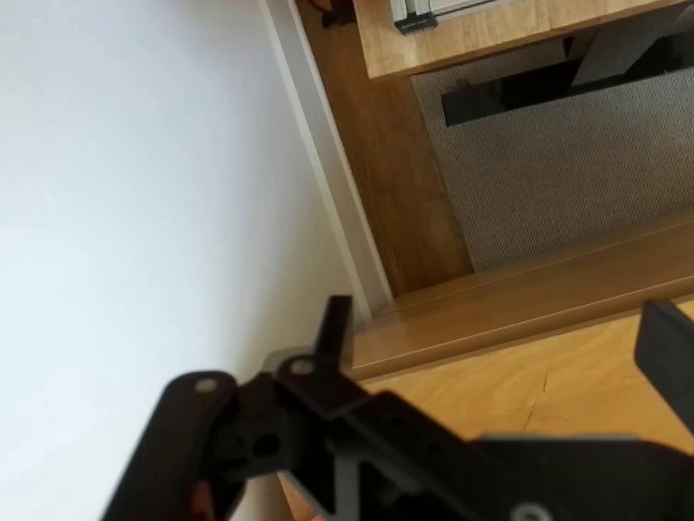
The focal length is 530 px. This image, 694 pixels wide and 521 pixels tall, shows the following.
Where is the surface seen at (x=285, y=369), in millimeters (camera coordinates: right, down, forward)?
(-13, 23, 115)

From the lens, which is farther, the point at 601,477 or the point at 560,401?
the point at 560,401

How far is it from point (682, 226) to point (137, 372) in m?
0.820

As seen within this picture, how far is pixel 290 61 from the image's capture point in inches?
48.28

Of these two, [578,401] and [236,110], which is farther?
[236,110]

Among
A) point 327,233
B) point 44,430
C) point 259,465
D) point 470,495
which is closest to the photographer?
point 470,495

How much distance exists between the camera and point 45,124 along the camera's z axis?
55.9 cm

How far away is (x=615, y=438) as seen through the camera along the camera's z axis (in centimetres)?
9.3

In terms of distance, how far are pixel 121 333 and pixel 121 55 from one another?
1.211 ft

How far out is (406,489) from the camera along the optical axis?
80 mm

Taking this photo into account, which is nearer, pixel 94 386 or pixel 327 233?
pixel 94 386

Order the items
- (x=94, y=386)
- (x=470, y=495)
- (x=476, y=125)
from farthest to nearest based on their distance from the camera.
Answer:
(x=476, y=125)
(x=94, y=386)
(x=470, y=495)

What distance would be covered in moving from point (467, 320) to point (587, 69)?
0.598 m

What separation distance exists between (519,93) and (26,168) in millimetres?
916

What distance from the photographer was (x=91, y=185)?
58.6 cm

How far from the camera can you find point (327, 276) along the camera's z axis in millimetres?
1040

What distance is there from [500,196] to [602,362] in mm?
795

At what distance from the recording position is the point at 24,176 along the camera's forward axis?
51.6 centimetres

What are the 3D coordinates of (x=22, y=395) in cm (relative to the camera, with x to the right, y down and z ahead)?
(-25.8, 10.8, 45.1)

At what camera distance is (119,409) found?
1.739 feet

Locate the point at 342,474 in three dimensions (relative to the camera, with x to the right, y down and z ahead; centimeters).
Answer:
(-0.1, 3.9, 9.7)

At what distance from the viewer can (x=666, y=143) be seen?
1111 mm

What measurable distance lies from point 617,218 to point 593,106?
259mm
